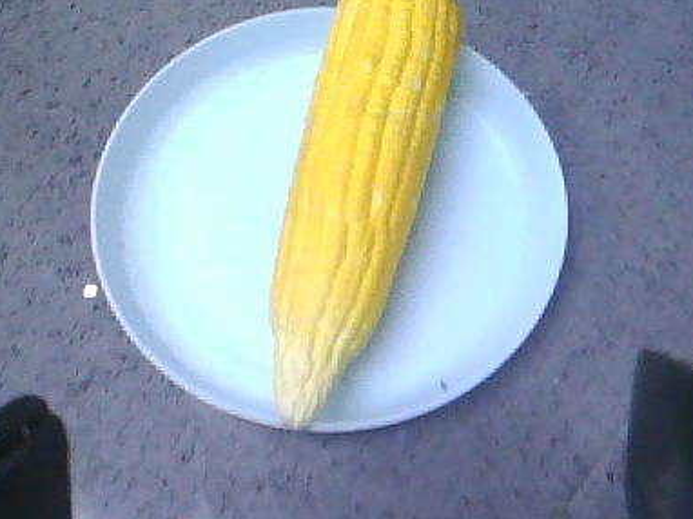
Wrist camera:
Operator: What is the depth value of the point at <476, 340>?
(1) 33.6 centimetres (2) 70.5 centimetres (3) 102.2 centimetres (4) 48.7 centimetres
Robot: 1
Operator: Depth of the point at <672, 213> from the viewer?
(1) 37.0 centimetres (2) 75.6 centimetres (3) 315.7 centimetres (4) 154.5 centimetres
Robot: 1
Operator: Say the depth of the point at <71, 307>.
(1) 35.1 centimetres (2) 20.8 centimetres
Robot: 1
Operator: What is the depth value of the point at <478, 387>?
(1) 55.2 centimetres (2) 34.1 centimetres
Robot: 2
